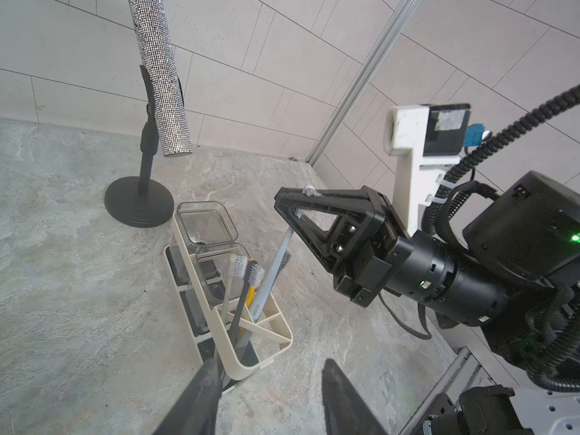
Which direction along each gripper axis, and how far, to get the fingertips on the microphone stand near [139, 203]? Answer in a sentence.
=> It's 23.0 centimetres left, 6.8 centimetres down and 33.8 centimetres forward in the gripper's frame.
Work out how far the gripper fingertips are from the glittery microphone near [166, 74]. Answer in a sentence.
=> The distance from the fingertips to the glittery microphone near [166, 74] is 32.7 centimetres.
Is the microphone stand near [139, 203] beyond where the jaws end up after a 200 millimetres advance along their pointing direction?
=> yes
